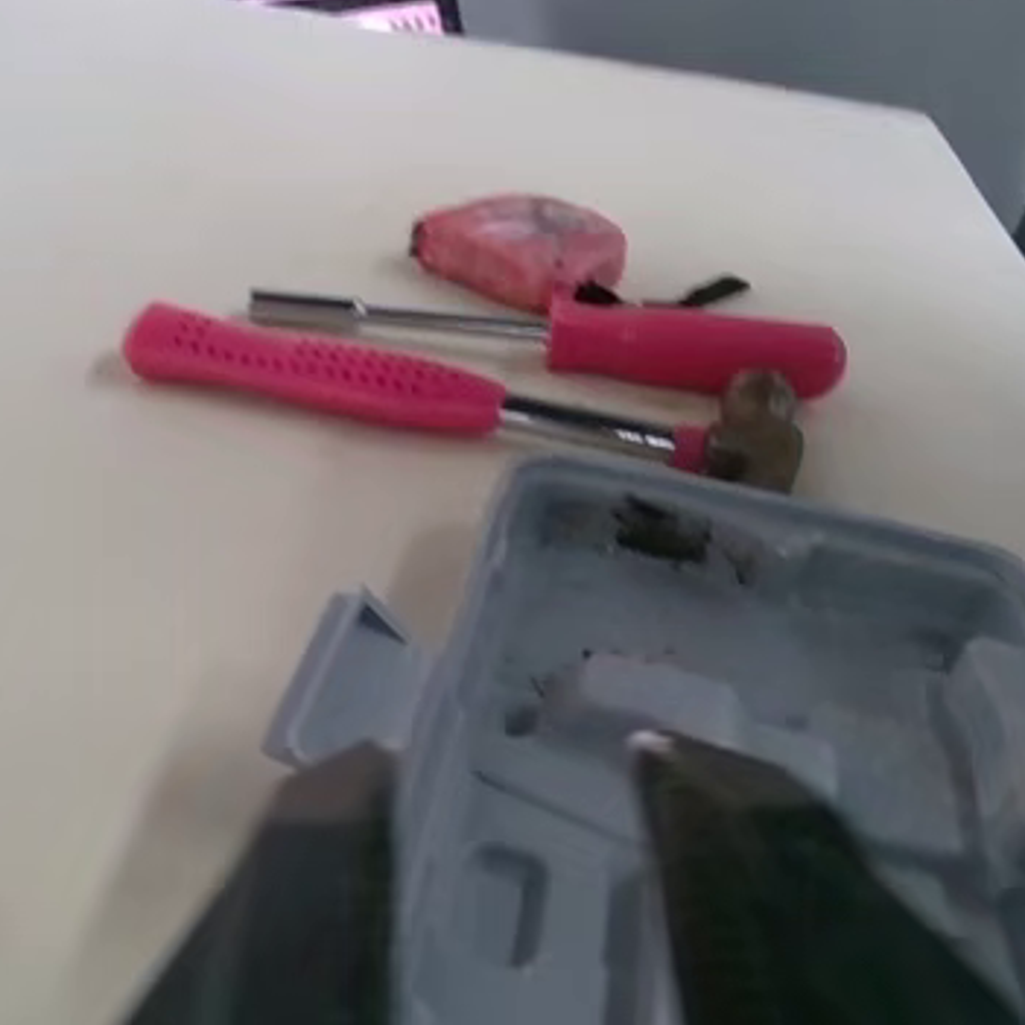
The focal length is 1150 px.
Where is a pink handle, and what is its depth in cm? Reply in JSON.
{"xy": [173, 346], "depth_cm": 30.2}
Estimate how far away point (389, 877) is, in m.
0.076
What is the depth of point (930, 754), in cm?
20.7
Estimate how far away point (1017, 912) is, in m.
0.182
